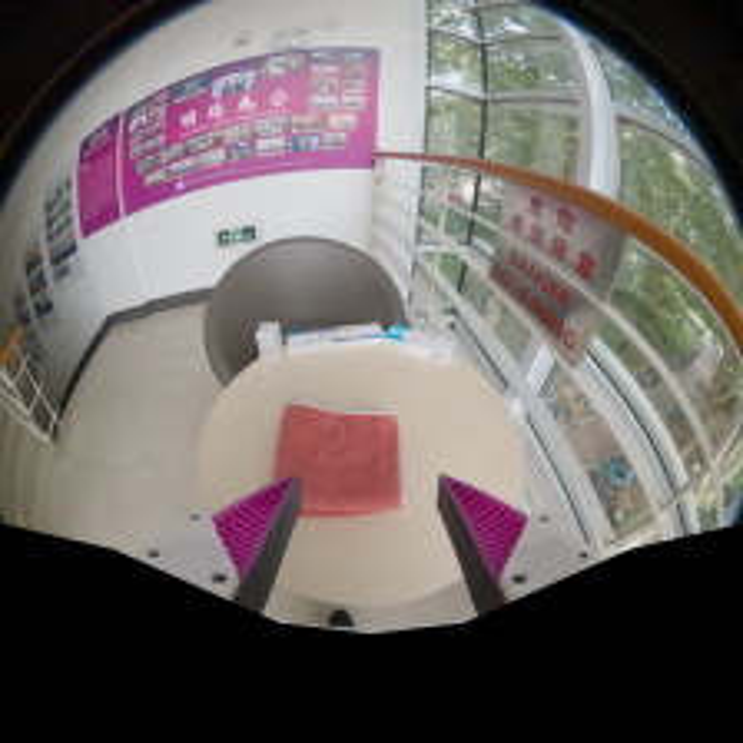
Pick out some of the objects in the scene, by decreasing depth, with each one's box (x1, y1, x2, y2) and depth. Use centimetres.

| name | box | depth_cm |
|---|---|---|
| green exit sign | [216, 226, 255, 245] | 201.1 |
| gray chair | [206, 236, 408, 385] | 120.5 |
| small white box | [335, 325, 385, 348] | 67.4 |
| small white box | [289, 328, 335, 355] | 65.9 |
| small white box | [395, 328, 454, 365] | 65.9 |
| small white box | [255, 322, 282, 362] | 59.2 |
| danger warning sign | [491, 182, 627, 365] | 48.8 |
| red cloth | [275, 405, 401, 517] | 41.9 |

